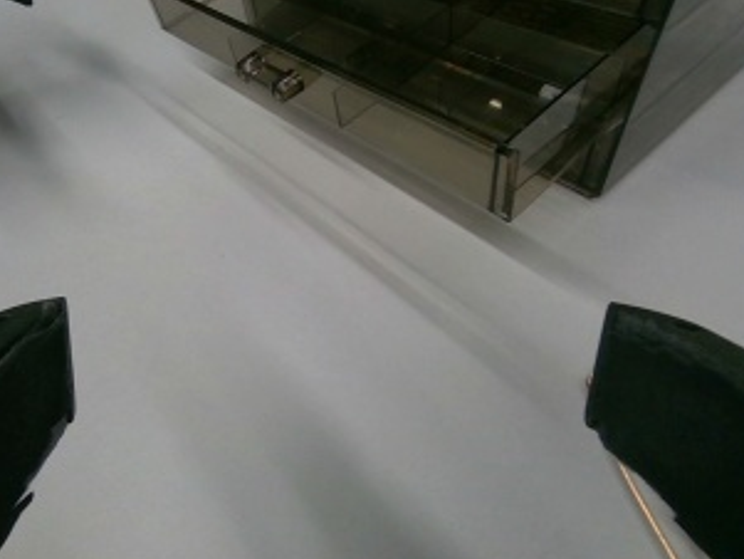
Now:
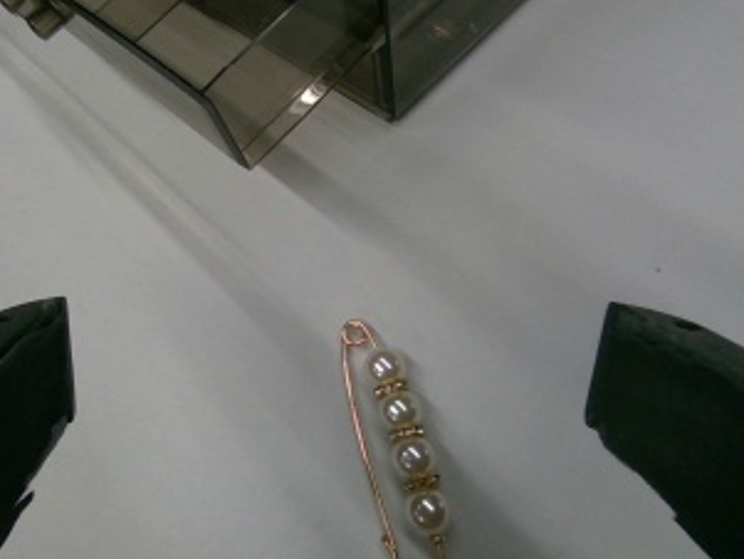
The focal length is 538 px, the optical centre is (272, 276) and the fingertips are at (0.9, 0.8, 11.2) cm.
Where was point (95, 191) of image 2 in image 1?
[296, 242]
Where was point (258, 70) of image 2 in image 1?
[535, 137]
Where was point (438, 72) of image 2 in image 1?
[631, 161]
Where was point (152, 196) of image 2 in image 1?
[357, 250]
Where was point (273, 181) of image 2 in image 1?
[483, 244]
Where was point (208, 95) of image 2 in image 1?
[509, 147]
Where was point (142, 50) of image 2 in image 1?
[426, 109]
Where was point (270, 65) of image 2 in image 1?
[540, 135]
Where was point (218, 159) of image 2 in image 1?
[429, 220]
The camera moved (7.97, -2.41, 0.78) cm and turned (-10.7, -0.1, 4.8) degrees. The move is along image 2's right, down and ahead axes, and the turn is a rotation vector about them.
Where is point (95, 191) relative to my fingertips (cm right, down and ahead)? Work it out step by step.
In image 1: (296, 242)
Lens distortion: small
With the camera's turn undone = (296, 242) rotated by (10.7, 0.1, -4.8) degrees = (290, 137)
Disparity in x = 290 - 95 = 195 px
Pixels from centre = 290 - 272 = 18 px
Depth = (focal length * move right - pixels from centre * move ahead) / disparity = (538 * 7.97 - 18 * 0.78) / 195 = (4287.86 - 14.04) / 195 = 4273.82 / 195 = 21.9 cm
Right of the camera = (x - centre x) * depth / focal length = (95 - 272) * 21.9 / 538 = -7.2 cm
Down from the camera = (y - centre y) * depth / focal length = (191 - 276) * 21.9 / 538 = -3.5 cm
Offset = (right, down, depth) - fingertips = (-7.2, -3.5, 21.9) - (0.9, 0.8, 11.2) = (-8.1, -4.3, 10.7) cm
Between the fingers? no
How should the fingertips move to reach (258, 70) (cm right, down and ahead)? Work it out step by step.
In image 1: (535, 137)
Lens distortion: small
With the camera's turn undone = (535, 137) rotated by (10.7, 0.1, -4.8) degrees = (538, -1)
Disparity in x = 538 - 258 = 280 px
Pixels from centre = 538 - 272 = 266 px
Depth = (focal length * move right - pixels from centre * move ahead) / disparity = (538 * 7.97 - 266 * 0.78) / 280 = (4287.86 - 207.48) / 280 = 4080.38 / 280 = 14.6 cm
Right of the camera = (x - centre x) * depth / focal length = (258 - 272) * 14.6 / 538 = -0.4 cm
Down from the camera = (y - centre y) * depth / focal length = (70 - 276) * 14.6 / 538 = -5.6 cm
Offset = (right, down, depth) - fingertips = (-0.4, -5.6, 14.6) - (0.9, 0.8, 11.2) = (-1.3, -6.4, 3.4) cm
Between the fingers? no
